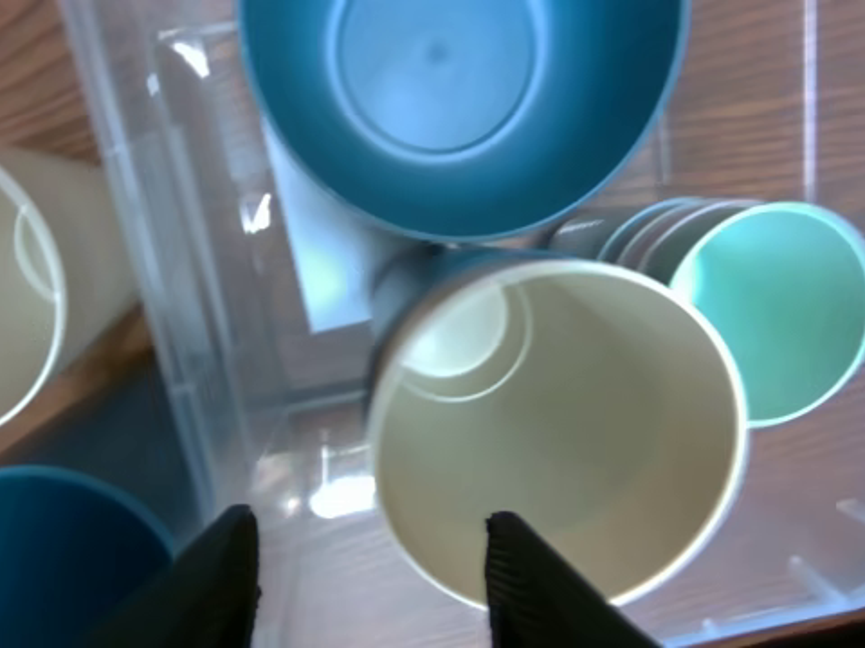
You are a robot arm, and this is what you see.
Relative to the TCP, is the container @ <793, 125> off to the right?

yes

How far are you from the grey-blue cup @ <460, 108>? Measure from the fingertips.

around 239 mm

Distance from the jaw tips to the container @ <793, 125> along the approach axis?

around 276 mm

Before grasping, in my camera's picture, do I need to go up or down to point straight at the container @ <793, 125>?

up

